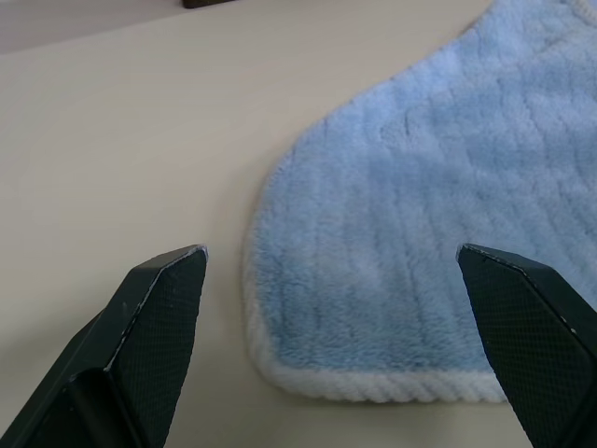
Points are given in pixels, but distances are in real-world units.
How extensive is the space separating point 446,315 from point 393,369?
1.01 inches

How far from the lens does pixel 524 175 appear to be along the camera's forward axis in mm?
158

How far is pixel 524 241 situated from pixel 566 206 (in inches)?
1.09

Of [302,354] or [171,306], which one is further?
[302,354]

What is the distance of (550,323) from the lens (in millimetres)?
64

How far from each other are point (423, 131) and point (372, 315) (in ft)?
0.357

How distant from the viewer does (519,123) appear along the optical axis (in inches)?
7.06

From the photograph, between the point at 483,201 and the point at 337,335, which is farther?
the point at 483,201

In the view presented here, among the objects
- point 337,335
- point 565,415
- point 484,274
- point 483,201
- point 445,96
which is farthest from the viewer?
point 445,96

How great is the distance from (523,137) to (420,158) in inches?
2.03

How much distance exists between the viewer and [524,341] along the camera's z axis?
2.82 inches

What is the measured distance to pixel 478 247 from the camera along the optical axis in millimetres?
94

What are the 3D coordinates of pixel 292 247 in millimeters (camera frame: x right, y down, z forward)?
(-2, 8, 134)

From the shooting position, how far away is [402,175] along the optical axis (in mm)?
162

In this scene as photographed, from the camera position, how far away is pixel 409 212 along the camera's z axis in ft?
0.482

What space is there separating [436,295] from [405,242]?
2.4 centimetres

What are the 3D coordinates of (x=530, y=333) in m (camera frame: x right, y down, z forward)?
(0.044, 0.021, 0.070)

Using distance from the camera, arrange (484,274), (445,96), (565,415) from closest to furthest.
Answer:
(565,415), (484,274), (445,96)

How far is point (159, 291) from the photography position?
0.235 ft

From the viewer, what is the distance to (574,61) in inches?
8.36

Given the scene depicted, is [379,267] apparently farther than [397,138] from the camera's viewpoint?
No

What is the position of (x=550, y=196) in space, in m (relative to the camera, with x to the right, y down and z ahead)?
(0.103, -0.012, 0.149)

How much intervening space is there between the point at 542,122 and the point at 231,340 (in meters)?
0.177
